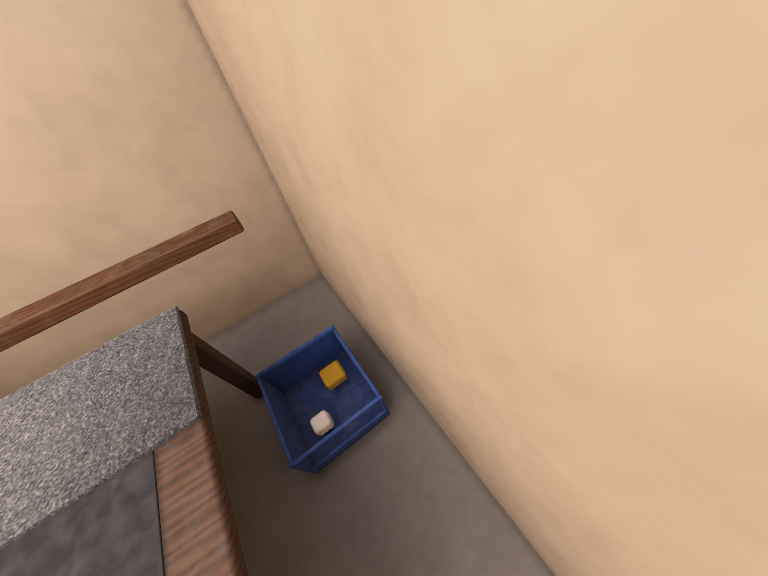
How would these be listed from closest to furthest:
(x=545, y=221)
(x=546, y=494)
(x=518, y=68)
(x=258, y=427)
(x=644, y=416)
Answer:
1. (x=518, y=68)
2. (x=545, y=221)
3. (x=644, y=416)
4. (x=546, y=494)
5. (x=258, y=427)

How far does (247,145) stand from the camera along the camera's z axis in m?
1.257

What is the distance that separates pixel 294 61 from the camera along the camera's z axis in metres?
0.481

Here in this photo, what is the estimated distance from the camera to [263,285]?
69.92 inches

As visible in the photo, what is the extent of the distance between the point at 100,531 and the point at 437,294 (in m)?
0.917

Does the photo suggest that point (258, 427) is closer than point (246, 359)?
Yes

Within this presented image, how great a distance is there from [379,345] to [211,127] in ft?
4.197

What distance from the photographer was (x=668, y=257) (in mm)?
177

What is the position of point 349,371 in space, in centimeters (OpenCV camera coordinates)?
(-19.0, 45.9, 148.9)

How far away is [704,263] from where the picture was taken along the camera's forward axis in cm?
16.4

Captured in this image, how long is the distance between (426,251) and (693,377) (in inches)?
12.71

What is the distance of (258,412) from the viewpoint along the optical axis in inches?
57.20

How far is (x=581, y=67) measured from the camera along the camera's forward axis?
162mm

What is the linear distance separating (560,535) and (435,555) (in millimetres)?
589

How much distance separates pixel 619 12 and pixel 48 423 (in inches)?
53.85

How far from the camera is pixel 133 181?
1106 millimetres

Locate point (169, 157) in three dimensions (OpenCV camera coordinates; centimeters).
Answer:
(-89.0, -54.2, 112.5)

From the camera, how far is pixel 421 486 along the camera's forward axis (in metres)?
1.159

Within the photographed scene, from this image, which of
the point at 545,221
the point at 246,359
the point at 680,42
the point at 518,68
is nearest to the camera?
the point at 680,42

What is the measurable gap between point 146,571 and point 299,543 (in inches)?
28.64

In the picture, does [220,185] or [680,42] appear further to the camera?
[220,185]

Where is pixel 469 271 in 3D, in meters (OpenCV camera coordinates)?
(0.119, -0.023, 0.378)

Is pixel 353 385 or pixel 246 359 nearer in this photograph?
pixel 353 385
